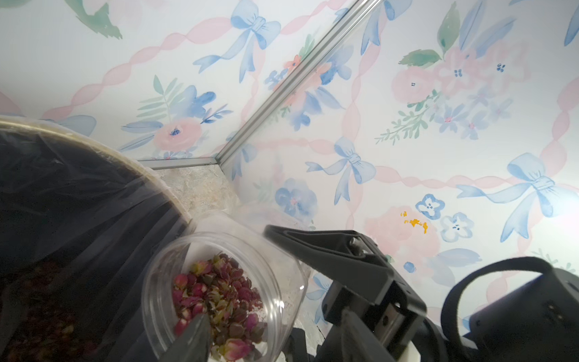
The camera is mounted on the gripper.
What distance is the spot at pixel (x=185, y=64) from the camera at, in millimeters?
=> Approximately 427 mm.
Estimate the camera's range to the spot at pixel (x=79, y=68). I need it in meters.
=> The spot at pixel (x=79, y=68) sits about 0.313 m away.
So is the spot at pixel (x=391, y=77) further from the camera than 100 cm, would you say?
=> no
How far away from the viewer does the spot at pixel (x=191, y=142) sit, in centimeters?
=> Roughly 64.4 cm from the viewpoint.
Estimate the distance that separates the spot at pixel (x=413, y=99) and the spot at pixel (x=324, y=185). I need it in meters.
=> Somewhere around 0.316 m.
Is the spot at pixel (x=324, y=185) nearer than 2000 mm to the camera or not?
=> yes
